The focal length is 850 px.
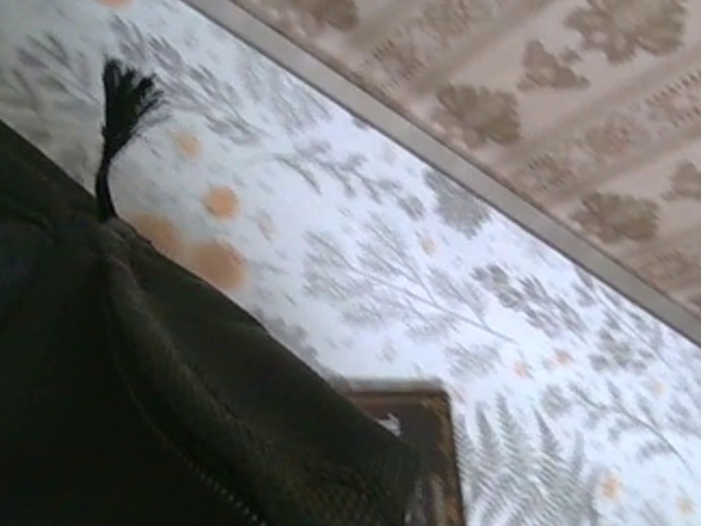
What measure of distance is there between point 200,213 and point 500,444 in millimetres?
245

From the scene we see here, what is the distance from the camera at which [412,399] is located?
52.0cm

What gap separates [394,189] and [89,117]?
0.657ft

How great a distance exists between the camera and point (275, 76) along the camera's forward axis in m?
0.54

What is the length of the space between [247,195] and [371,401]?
142mm

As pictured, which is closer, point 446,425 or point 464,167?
point 446,425

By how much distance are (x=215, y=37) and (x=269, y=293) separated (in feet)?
0.53

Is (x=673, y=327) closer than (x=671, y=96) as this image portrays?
No

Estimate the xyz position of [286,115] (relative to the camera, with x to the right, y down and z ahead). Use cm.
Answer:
(-4.0, -9.2, 53.1)

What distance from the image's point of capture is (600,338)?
626mm

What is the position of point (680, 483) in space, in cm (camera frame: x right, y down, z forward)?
(24.9, 16.7, 62.9)

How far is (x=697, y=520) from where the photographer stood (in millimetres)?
627

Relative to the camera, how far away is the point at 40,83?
1.488 ft

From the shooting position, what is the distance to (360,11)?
0.54 meters

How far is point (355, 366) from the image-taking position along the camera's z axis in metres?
0.51

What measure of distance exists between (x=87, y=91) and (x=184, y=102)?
5.6cm

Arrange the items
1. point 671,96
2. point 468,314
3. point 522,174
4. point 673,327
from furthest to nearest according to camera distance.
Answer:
point 673,327, point 522,174, point 468,314, point 671,96

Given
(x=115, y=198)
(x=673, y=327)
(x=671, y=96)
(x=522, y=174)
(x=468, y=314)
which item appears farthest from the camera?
(x=673, y=327)

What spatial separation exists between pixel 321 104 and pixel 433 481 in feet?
0.81

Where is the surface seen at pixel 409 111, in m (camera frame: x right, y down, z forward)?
(0.042, -0.106, 0.592)

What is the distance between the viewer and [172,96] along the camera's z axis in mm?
493

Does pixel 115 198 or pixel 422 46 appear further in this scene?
pixel 422 46

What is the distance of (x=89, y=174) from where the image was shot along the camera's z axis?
0.46 metres
